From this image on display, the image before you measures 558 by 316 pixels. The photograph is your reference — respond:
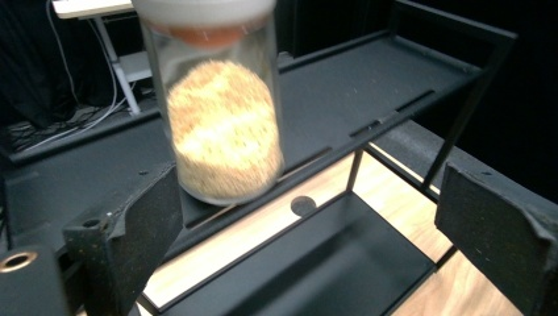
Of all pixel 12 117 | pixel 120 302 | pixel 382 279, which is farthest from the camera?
pixel 12 117

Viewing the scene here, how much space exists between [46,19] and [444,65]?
1.757 m

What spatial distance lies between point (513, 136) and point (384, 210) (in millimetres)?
912

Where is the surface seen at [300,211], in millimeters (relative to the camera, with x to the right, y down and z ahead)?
(38, 94, 506)

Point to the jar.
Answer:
(224, 124)

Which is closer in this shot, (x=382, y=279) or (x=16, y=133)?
(x=382, y=279)

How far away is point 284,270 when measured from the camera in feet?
1.368

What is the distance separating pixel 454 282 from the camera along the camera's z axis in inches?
16.22

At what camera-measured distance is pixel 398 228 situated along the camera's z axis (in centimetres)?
47.2

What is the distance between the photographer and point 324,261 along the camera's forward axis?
16.81 inches

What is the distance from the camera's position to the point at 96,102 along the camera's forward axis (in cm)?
168.7

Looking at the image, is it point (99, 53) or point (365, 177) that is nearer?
point (365, 177)

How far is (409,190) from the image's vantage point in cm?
53.2

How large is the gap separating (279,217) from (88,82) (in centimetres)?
164.2

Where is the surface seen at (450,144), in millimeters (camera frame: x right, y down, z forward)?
(190, -16, 314)

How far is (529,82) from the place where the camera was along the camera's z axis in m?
0.960

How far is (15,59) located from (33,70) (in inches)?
2.94

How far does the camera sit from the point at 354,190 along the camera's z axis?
0.533 metres
